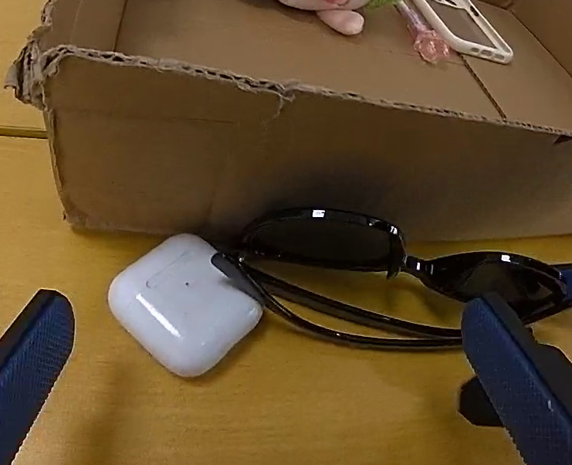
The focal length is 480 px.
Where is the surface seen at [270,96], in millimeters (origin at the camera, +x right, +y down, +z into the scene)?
(-4, -32, 110)

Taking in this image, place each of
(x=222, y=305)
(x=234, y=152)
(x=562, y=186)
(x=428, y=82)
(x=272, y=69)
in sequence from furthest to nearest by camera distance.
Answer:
(x=428, y=82), (x=272, y=69), (x=562, y=186), (x=222, y=305), (x=234, y=152)

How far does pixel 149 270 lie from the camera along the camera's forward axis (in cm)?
14.8

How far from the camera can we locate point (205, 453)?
0.13 metres

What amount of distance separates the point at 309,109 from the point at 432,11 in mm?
311

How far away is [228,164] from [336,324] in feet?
0.25

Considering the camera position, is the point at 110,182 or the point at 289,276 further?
the point at 289,276

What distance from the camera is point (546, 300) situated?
175 mm

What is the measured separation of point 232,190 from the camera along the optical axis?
0.15 metres

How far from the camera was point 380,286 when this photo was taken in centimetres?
19.2

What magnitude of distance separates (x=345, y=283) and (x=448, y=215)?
0.162ft

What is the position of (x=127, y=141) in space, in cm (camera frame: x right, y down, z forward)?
(-4.3, -2.4, 12.1)

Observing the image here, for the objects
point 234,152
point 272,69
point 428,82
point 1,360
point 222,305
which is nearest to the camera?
point 1,360

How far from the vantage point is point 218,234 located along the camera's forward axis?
0.570 ft

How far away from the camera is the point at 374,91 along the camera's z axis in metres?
0.27

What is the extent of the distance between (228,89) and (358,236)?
78 mm

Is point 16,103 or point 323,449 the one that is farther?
point 16,103

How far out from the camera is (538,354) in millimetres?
86

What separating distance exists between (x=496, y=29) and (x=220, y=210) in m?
0.40

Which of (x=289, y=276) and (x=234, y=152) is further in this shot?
(x=289, y=276)

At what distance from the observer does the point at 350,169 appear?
0.470 feet

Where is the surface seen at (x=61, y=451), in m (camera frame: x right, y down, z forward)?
(-0.065, 0.069, 0.121)

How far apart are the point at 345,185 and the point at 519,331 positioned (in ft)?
0.25
